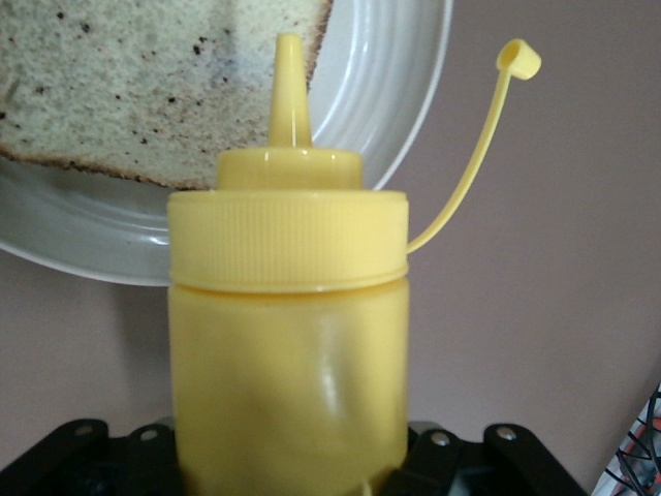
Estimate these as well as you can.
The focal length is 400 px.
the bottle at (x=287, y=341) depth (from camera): 7.6 centimetres
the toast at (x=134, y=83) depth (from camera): 13.6 centimetres
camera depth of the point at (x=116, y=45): 13.0 centimetres
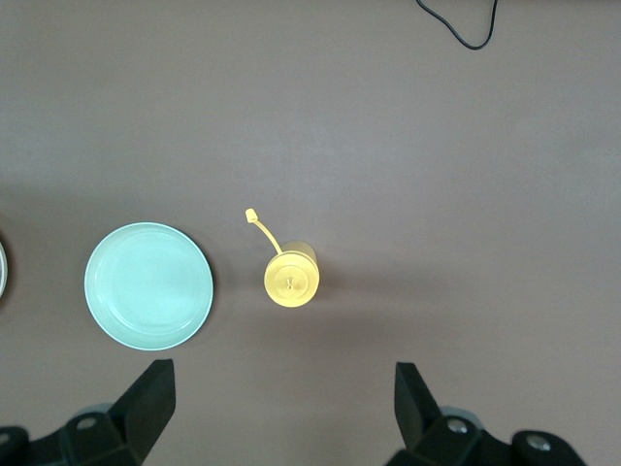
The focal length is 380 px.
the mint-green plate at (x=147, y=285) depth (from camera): 58.5 centimetres
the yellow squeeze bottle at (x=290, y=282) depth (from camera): 41.5 centimetres
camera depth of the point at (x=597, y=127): 56.0 centimetres
